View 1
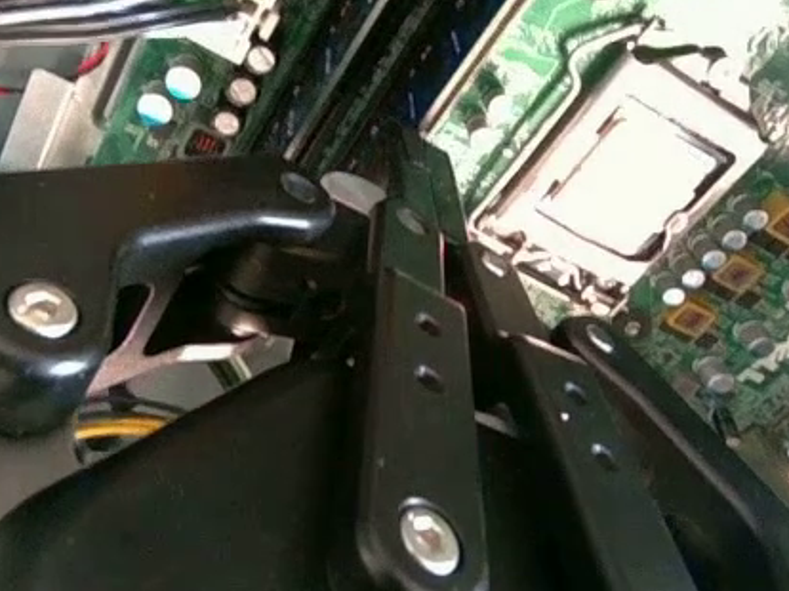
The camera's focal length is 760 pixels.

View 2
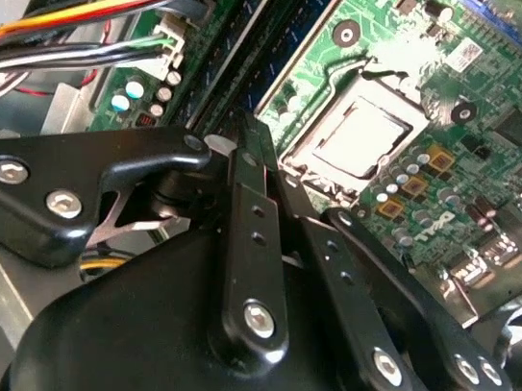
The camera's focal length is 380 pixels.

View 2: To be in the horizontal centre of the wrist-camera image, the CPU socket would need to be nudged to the left.
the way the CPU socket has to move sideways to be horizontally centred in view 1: left.
